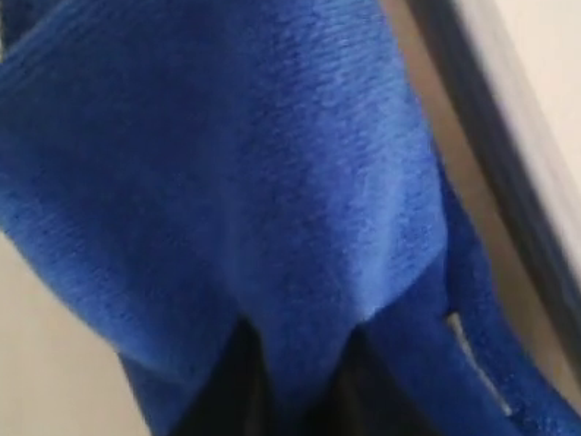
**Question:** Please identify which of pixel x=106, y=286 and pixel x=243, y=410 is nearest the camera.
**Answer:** pixel x=243, y=410

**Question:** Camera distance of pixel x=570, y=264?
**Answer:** about 147 mm

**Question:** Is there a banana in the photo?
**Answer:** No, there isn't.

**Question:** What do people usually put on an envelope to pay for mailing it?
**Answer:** A postage stamp

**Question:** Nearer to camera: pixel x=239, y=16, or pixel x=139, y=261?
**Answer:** pixel x=239, y=16

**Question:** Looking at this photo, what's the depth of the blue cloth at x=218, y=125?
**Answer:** about 105 mm

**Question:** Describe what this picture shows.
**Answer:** A close-up of a soft blue cloth on a pale tan surface, with dark gripper fingers at the bottom edge and a long straight strip on the right.

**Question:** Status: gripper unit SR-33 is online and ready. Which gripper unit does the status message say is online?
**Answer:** The gripper unit that is online is SR-33.

